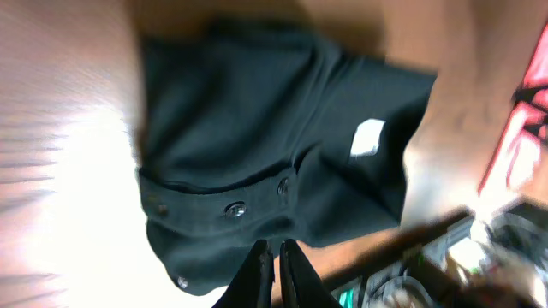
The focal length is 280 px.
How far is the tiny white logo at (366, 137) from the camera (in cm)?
27.3
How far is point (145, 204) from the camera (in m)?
0.174
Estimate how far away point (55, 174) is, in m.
0.171
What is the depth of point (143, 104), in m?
0.183
